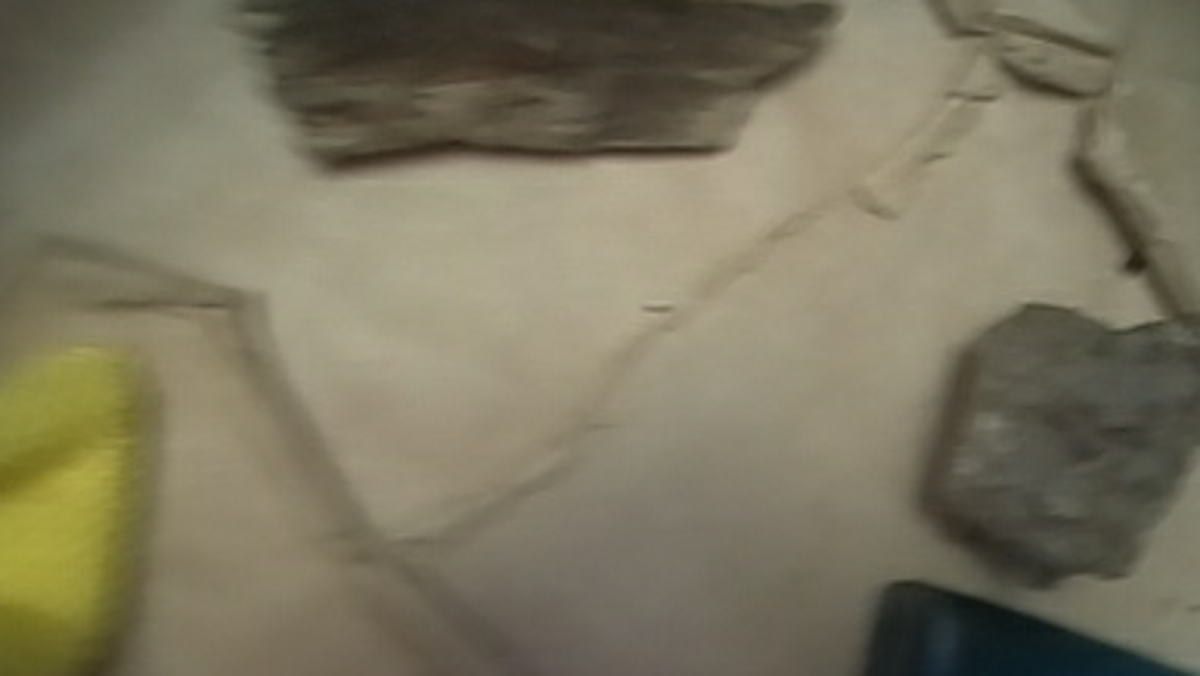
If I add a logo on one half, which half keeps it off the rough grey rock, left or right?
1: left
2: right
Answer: 1
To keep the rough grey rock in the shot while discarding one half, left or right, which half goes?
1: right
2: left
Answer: 2
